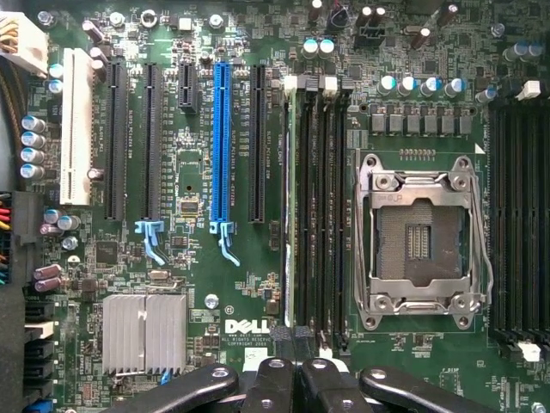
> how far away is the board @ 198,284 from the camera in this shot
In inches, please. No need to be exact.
roughly 8 inches
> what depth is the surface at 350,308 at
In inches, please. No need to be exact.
roughly 8 inches
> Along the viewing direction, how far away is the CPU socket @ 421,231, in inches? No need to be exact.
roughly 8 inches
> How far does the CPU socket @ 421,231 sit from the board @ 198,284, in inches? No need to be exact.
roughly 5 inches
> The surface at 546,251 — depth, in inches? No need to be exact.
roughly 8 inches
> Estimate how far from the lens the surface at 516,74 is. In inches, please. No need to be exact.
roughly 8 inches
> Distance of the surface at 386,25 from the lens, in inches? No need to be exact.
roughly 8 inches
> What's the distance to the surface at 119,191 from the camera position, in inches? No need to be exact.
roughly 8 inches
